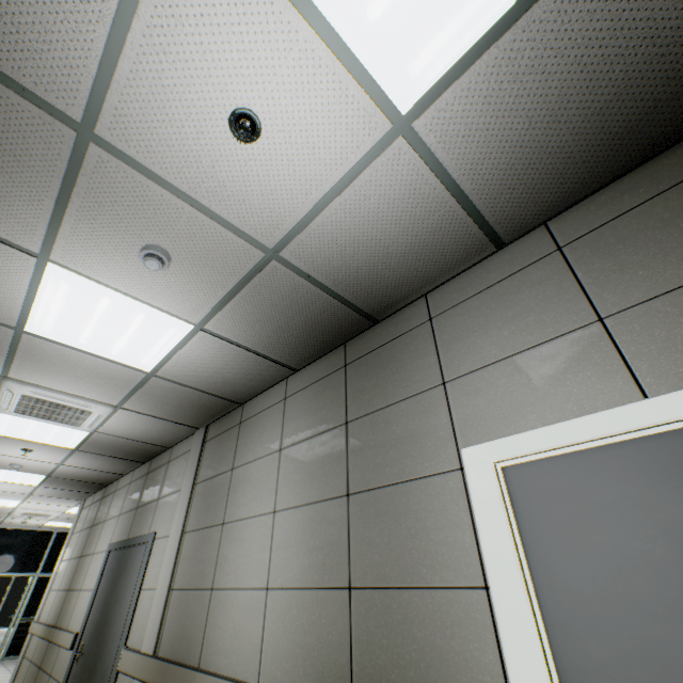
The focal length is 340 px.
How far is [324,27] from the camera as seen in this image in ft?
4.13

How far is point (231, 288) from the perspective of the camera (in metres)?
2.34

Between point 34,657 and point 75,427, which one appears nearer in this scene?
point 75,427

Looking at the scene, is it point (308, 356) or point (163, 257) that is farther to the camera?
point (308, 356)

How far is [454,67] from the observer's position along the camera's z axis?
1.36 meters

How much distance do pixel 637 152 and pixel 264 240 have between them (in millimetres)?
1927

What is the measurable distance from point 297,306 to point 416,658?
2042 mm

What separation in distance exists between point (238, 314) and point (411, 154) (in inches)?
63.1

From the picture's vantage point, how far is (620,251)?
160cm

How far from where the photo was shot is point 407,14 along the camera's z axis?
1224 mm

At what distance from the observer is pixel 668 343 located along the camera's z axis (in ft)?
4.37

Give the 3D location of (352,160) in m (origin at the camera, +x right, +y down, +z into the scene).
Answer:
(0.05, -0.87, 1.64)

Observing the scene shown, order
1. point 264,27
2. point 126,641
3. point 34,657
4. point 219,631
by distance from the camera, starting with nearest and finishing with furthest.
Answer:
point 264,27 < point 219,631 < point 126,641 < point 34,657

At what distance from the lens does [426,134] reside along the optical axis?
5.09 ft

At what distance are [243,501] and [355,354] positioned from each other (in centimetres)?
168

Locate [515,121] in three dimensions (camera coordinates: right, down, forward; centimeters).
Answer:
(77, -97, 151)

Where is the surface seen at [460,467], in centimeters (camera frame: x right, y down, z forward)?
(60, 64, 173)

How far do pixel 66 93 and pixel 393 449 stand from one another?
2324 mm

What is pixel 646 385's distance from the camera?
1.33 meters

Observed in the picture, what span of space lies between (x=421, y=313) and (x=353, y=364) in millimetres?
672

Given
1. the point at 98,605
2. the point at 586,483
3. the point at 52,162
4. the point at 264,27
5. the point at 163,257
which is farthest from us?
the point at 98,605

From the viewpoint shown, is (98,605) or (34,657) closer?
(98,605)

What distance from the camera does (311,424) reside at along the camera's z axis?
279 centimetres
